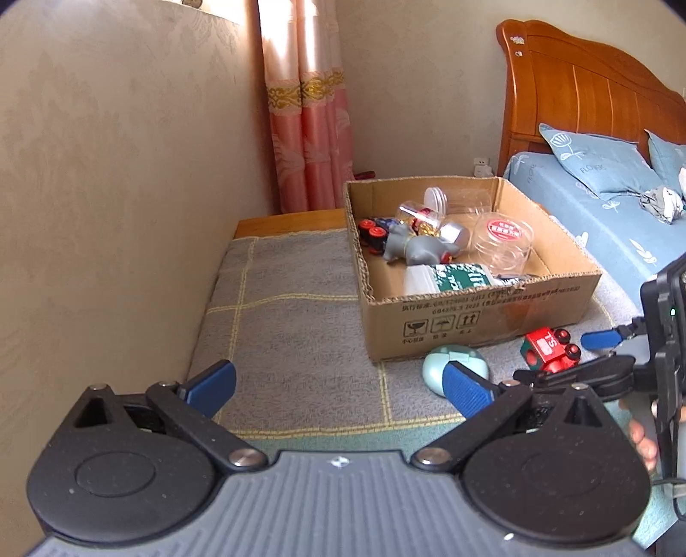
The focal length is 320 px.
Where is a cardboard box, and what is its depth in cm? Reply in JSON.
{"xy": [401, 325], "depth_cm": 25.4}
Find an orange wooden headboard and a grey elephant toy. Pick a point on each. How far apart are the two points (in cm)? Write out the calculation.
Orange wooden headboard: at (565, 82), depth ≈ 91.9 cm
Grey elephant toy: at (420, 250), depth ≈ 31.4 cm
Gap in the image plane ≈ 126.6 cm
Depth gap = 91.9 - 31.4 = 60.5 cm
Total distance = sqrt(gap in the image plane^2 + depth gap^2) = sqrt(126.6^2 + 60.5^2) = 140.3 cm
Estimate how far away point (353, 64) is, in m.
1.07
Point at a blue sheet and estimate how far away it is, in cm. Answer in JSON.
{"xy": [611, 232], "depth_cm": 63.9}
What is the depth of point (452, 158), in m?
1.34
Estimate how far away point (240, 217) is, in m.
0.52
